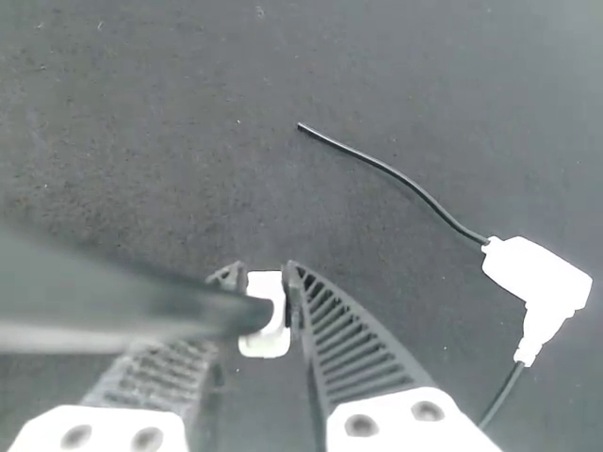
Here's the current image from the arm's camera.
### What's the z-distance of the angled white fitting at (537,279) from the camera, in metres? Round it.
I'd estimate 0.23 m.

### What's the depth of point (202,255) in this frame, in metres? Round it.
I'd say 0.21 m.

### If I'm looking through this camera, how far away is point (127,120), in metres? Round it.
Looks like 0.23 m.

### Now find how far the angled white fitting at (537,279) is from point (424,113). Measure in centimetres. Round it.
About 12 cm apart.

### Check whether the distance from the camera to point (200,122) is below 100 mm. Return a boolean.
False

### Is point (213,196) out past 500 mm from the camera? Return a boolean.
False

